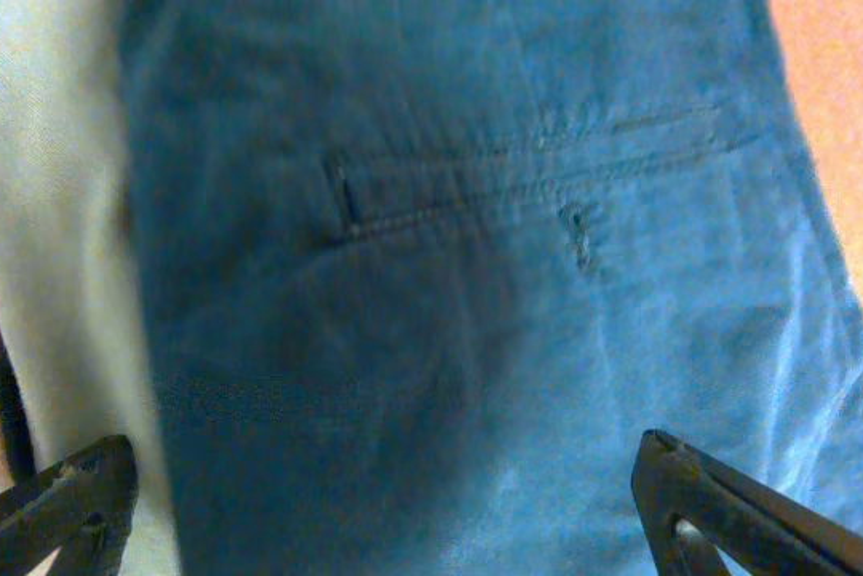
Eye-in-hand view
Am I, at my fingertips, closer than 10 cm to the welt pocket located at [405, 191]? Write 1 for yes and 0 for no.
1
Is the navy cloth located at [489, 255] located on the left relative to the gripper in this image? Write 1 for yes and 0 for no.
0
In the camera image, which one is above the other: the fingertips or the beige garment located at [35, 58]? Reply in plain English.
In the camera image, the beige garment located at [35, 58] is above the fingertips.
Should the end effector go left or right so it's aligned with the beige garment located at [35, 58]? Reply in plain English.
I'm going with left.
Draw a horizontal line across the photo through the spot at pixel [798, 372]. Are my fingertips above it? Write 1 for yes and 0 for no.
0.
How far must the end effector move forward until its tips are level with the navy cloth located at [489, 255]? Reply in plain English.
4.9 cm in the pointing direction.
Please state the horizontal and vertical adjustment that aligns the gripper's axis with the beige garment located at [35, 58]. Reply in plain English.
Move the gripper 6.3 cm left and 7.0 cm up.
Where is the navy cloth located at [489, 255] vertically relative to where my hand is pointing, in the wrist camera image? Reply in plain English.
Should be 2.5 cm up.
